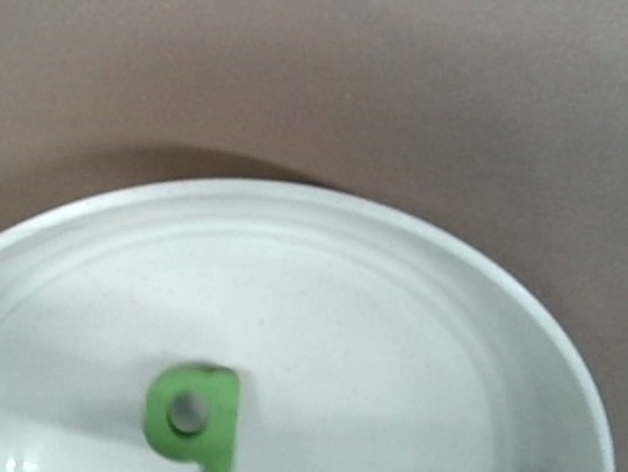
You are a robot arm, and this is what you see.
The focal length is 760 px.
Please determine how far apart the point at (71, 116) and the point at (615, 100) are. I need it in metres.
0.124 m.

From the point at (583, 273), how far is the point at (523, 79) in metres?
0.053 m.

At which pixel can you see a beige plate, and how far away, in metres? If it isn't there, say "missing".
(458, 367), 0.195 m

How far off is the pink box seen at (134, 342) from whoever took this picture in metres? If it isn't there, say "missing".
missing

